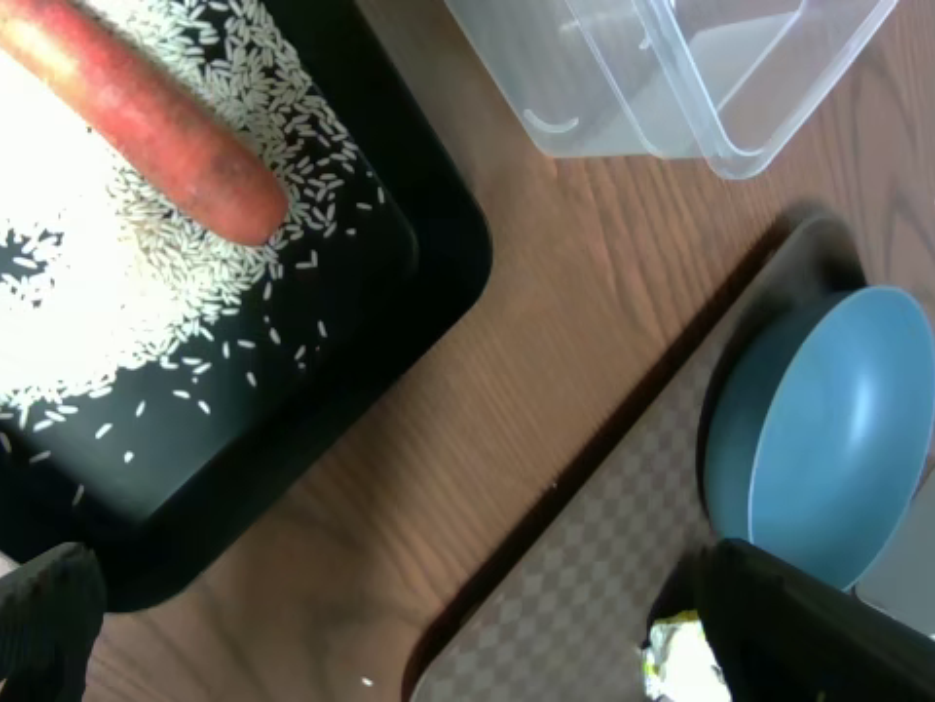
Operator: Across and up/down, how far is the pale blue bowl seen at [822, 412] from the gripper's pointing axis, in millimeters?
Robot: 289 millimeters right / 154 millimeters down
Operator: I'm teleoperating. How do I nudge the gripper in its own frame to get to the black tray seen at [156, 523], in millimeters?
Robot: 90 millimeters left / 86 millimeters down / 109 millimeters forward
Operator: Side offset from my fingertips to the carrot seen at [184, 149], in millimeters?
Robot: 65 millimeters left
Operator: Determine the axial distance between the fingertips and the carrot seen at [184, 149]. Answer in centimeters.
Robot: 12.6 centimeters
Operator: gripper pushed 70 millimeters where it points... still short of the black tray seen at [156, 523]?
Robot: yes
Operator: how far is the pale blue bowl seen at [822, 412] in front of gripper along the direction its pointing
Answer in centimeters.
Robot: 29.9 centimeters
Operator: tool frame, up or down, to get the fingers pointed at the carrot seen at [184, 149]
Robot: up
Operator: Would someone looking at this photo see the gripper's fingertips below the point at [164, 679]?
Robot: no
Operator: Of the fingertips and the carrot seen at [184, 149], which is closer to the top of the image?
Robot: the carrot seen at [184, 149]
